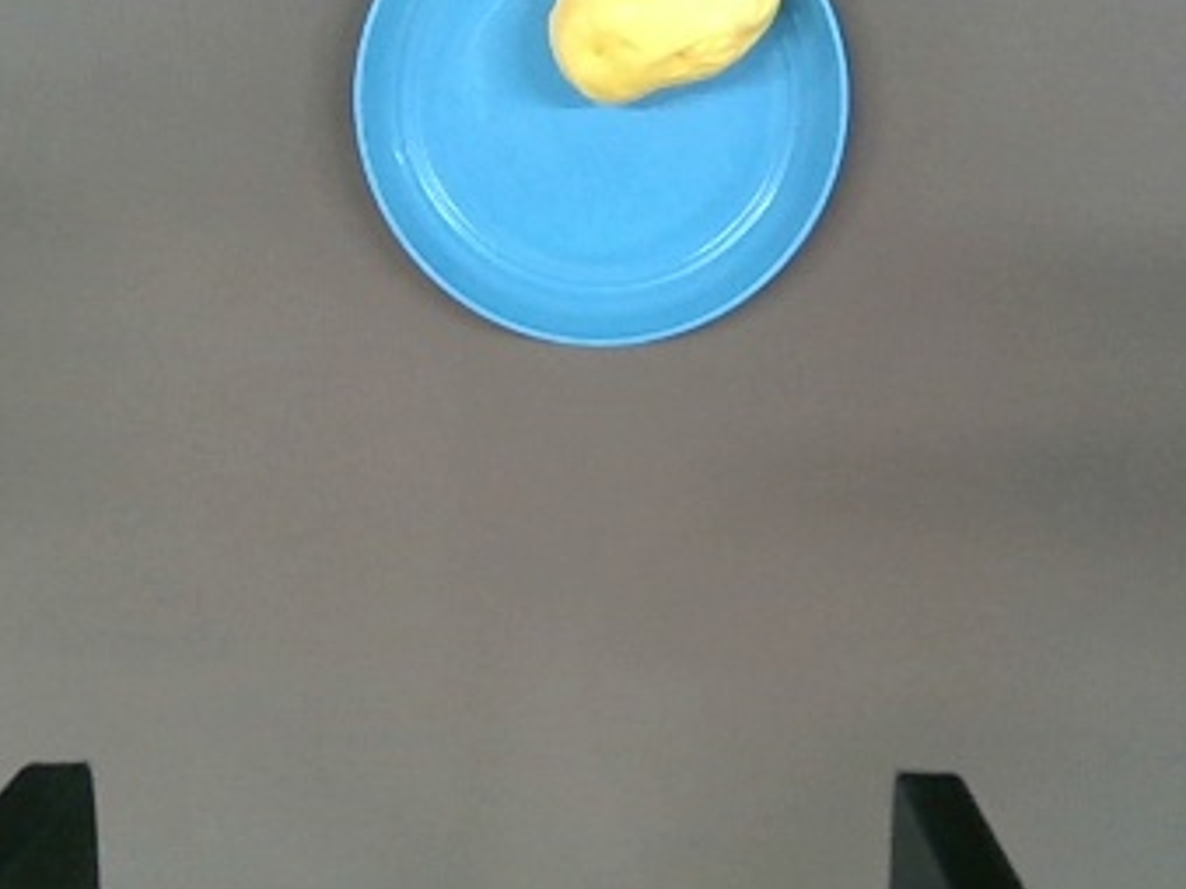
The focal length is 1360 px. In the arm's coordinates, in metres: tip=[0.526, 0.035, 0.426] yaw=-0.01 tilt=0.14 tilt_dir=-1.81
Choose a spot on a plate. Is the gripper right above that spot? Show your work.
Plate: pixel (554, 187)
Where the gripper would land: (590, 207)
Error right in the image ≈ -0.015 m
Error up in the image ≈ 0.009 m
Image right, in the arm's axes = (cos(yaw), sin(yaw)) = (cos(-0.01), sin(-0.01)) = (1.000, -0.010)
Image up, in the arm's axes = (-sin(yaw), cos(yaw)) = (0.010, 1.000)
Move = error right * image right + error up * image up = -0.015 * (1.000, -0.010) + 0.009 * (0.010, 1.000) = (-0.015, 0.009) m
Target = tip + move = (0.526, 0.035) + (-0.015, 0.009) = (0.511, 0.044) m
Length of the move = sqrt((-0.015)^2 + 0.009^2) = 0.017 m
Lined up (within 0.02 m)? 0.017 < 0.02, so yes
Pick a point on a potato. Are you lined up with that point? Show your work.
Potato: pixel (662, 5)
Where the gripper would land: (590, 207)
Error right in the image ≈ 0.029 m
Error up in the image ≈ 0.084 m
Image right, in the arm's axes = (cos(yaw), sin(yaw)) = (cos(-0.01), sin(-0.01)) = (1.000, -0.010)
Image up, in the arm's axes = (-sin(yaw), cos(yaw)) = (0.010, 1.000)
Move = error right * image right + error up * image up = 0.029 * (1.000, -0.010) + 0.084 * (0.010, 1.000) = (0.030, 0.084) m
Target = tip + move = (0.526, 0.035) + (0.030, 0.084) = (0.556, 0.119) m
Length of the move = sqrt(0.030^2 + 0.084^2) = 0.089 m
Lined up (within 0.02 m)? 0.089 >= 0.02, so no
